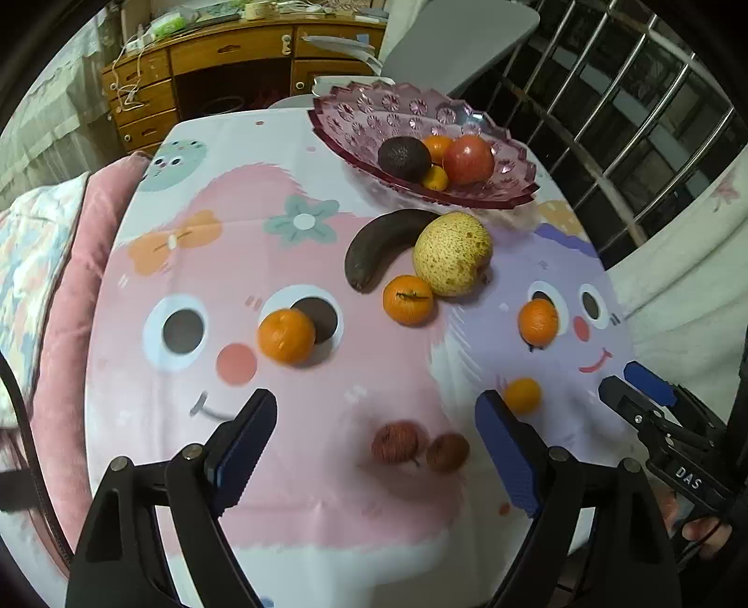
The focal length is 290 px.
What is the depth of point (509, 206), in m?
0.230
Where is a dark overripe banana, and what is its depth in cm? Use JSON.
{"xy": [384, 246], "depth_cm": 24.1}
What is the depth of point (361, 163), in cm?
21.6
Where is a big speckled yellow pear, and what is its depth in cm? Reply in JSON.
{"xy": [452, 254], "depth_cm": 20.7}
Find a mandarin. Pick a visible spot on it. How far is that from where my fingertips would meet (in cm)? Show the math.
Where the fingertips would meet: pixel (372, 393), depth ≈ 13.1 cm
Mandarin: pixel (408, 299), depth ≈ 21.5 cm
Ahead = object depth - fingertip depth = 21.5 - 13.1 = 8.4 cm
Right of the fingertips ≈ 2.7 cm
Down from the fingertips ≈ -4.8 cm
Distance = √(ahead² + right² + down²) = √(8.4² + 2.7² + (-4.8)²) = 10.0 cm
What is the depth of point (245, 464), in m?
0.080
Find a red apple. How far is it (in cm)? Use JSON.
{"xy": [469, 158], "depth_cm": 26.6}
